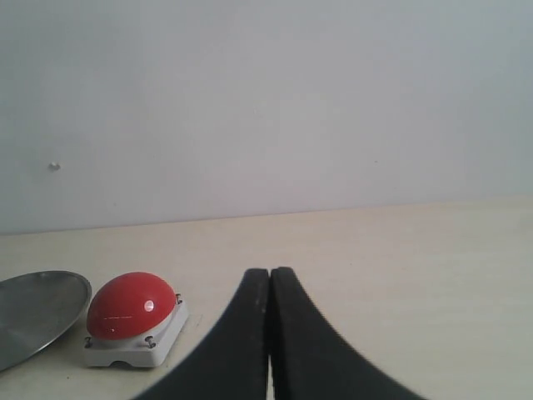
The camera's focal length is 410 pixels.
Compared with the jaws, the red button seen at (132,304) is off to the left.
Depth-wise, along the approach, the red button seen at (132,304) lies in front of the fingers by 24.3 centimetres.
